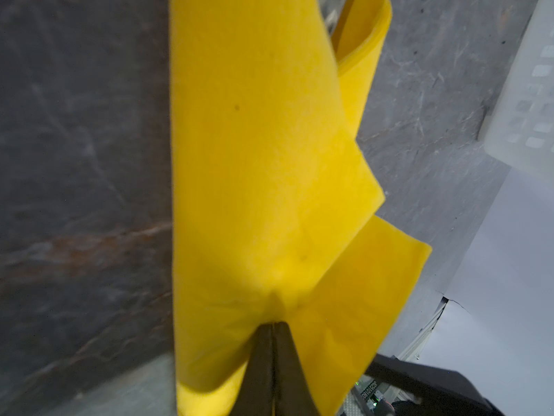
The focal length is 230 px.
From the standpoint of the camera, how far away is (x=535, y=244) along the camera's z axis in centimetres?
41.1

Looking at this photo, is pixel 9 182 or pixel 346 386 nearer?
pixel 9 182

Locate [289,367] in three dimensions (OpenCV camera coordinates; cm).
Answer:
(0.4, 4.4, 7.0)

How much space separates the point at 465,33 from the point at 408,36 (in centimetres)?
5.6

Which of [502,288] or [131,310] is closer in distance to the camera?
[131,310]

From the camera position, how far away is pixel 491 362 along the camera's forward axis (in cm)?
52.4

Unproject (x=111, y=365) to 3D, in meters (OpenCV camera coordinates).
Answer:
(-0.052, 0.046, 0.071)

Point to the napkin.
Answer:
[256,144]

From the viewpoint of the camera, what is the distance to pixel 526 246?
0.419m

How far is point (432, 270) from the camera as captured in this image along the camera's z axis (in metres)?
0.307

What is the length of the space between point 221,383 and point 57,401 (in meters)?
0.050

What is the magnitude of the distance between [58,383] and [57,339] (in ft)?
0.049

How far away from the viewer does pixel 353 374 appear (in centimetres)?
9.0

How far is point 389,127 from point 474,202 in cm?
27.1

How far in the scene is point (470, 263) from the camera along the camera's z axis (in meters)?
0.479

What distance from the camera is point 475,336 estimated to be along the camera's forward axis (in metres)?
0.529

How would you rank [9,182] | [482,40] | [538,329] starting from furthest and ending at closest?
[538,329] > [482,40] > [9,182]

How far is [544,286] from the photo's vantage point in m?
0.420
